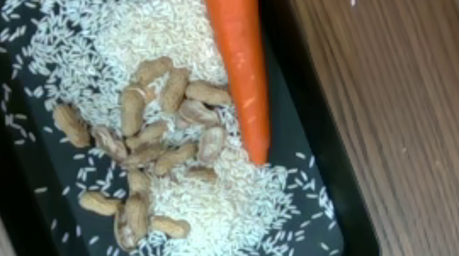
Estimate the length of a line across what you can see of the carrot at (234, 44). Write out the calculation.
Physical size ≈ 2.5 cm
Edges: (217, 48), (261, 39)
Size in pixels = sqrt((261 - 217)^2 + (48 - 39)^2) = 45 px
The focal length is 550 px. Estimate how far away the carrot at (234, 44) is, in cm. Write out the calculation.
Distance = focal length * physical size / size in pixels = 550 * 2.5 / 45 = 30.6 cm
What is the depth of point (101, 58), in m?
0.329
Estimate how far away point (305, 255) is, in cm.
33.9
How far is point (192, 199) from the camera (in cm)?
33.2
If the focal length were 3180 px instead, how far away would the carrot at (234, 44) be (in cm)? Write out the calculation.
Distance = focal length * physical size / size in pixels = 3180 * 2.5 / 45 = 176.7 cm
